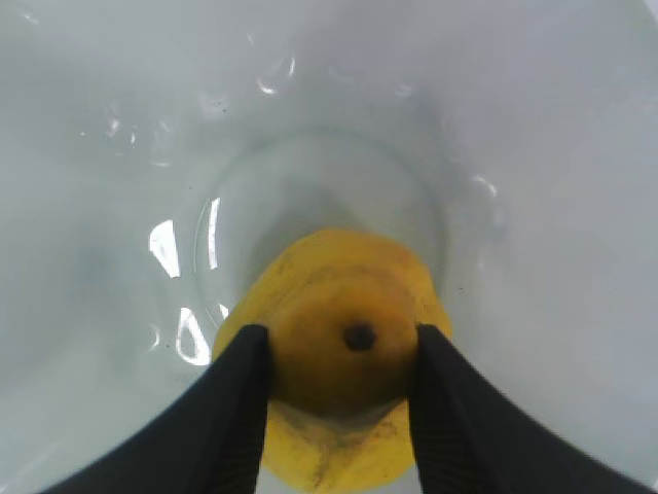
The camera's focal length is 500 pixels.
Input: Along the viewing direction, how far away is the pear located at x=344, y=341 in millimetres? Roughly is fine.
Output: 107
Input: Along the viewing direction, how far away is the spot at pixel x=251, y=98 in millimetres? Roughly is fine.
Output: 169
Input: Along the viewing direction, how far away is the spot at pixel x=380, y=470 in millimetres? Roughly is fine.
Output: 132
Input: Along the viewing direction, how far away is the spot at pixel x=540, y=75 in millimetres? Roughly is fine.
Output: 152
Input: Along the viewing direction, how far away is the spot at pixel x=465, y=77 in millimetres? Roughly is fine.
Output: 166
